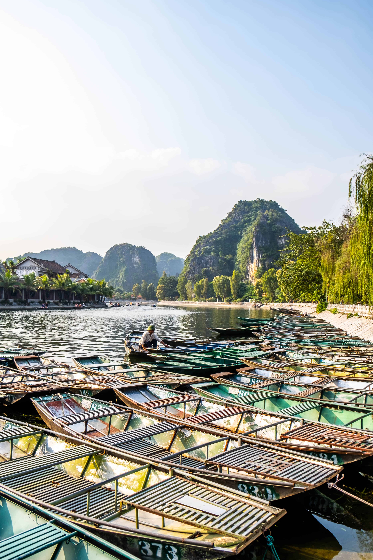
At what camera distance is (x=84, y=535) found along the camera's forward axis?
3.39 metres

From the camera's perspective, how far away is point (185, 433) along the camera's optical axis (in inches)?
242

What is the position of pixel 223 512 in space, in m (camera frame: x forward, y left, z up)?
(3.68, -0.37, -2.27)

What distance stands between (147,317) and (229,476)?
5045cm

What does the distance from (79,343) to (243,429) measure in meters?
19.0

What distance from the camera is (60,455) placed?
487 centimetres

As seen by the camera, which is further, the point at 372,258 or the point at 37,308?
the point at 37,308

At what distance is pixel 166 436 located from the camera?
6288 millimetres

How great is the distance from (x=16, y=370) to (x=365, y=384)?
985 centimetres

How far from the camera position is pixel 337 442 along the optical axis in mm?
5448

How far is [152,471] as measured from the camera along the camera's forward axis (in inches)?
182

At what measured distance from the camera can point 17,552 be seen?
3090 mm

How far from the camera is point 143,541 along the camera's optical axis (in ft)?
11.6

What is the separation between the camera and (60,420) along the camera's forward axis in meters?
6.69

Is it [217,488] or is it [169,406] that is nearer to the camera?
[217,488]

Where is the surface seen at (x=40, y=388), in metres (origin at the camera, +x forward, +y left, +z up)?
(8.83, 3.42, -2.54)

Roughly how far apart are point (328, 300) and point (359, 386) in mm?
34040

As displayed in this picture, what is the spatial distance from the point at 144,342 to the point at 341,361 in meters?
7.50

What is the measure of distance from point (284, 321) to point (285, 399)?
24.3 metres

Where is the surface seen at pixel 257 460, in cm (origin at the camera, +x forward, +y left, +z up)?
(483, -91, -231)

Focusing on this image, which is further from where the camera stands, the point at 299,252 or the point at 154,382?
the point at 299,252

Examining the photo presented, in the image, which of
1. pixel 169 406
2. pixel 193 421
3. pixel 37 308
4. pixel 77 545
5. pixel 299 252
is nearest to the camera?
pixel 77 545

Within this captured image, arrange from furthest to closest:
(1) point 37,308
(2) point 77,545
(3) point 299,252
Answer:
(1) point 37,308
(3) point 299,252
(2) point 77,545
